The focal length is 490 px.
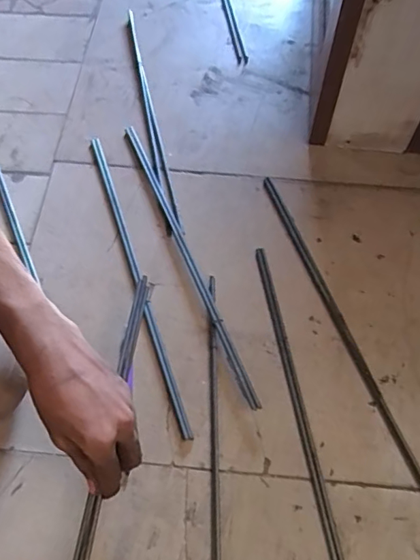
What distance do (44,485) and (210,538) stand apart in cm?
16.3

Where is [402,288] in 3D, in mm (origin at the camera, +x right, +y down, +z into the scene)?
(218, 10, 550)

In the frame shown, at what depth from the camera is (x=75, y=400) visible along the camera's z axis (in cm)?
37.0

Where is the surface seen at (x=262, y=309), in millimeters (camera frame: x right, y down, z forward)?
(58, 33, 536)

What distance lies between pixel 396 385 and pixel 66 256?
39.1 cm

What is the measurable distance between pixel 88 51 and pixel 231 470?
0.612 metres

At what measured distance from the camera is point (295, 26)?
2.458 ft

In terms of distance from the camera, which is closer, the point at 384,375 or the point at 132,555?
the point at 132,555

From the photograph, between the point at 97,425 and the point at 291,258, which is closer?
the point at 97,425

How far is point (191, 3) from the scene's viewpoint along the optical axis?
0.777 metres

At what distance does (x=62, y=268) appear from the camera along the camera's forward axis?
0.566 m

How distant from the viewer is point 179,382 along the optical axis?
50.6cm

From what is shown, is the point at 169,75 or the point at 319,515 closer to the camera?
the point at 319,515

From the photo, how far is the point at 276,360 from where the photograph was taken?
0.514 meters

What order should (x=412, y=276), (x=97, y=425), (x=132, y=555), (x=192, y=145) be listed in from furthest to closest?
(x=192, y=145) > (x=412, y=276) > (x=132, y=555) > (x=97, y=425)

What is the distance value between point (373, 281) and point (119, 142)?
365mm

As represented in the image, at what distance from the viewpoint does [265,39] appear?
754mm

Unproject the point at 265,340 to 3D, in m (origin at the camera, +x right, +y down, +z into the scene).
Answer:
(0.059, 0.065, 0.521)

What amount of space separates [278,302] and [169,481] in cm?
21.5

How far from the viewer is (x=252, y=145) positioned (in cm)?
64.1

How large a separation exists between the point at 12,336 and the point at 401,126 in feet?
1.625

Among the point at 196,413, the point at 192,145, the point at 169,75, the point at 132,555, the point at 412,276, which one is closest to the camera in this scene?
the point at 132,555

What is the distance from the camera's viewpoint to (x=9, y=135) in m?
0.659
